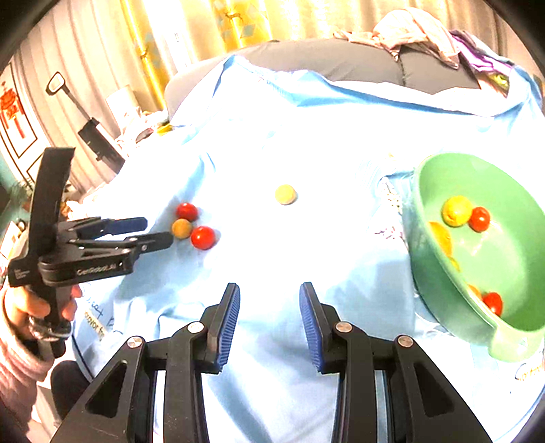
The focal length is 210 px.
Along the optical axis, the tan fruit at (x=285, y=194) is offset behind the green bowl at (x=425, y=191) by 7.6 centimeters.
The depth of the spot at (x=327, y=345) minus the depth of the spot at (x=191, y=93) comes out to -43.5 centimeters.
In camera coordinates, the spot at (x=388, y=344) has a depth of 6.8 centimeters.
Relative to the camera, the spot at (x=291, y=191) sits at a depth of 24.5 centimeters.
